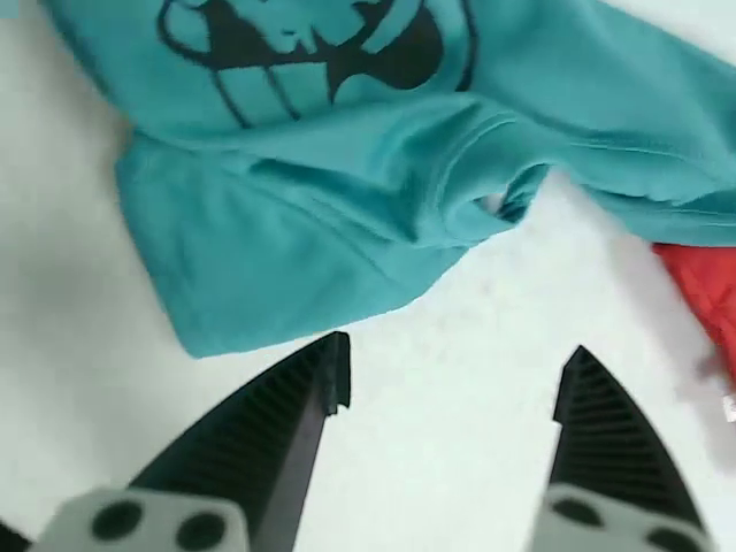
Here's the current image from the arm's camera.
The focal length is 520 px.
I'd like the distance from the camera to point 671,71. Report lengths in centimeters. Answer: It's 21.5 centimeters away.
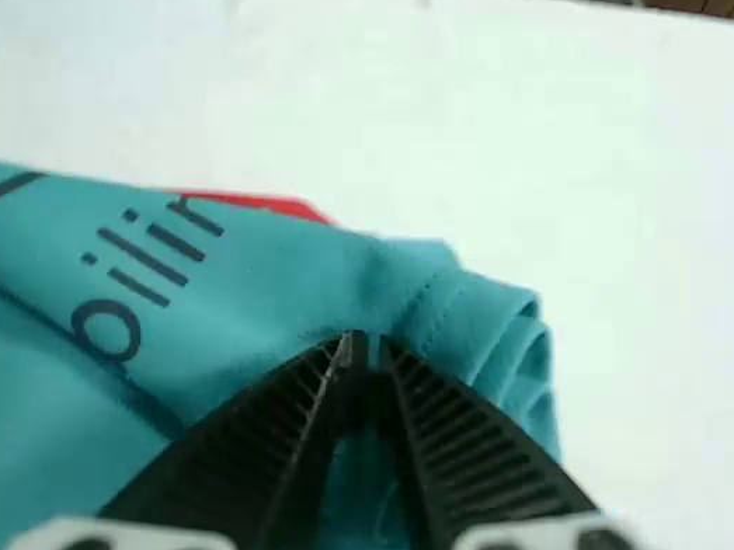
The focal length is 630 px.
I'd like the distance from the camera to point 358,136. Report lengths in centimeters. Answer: It's 21.1 centimeters away.
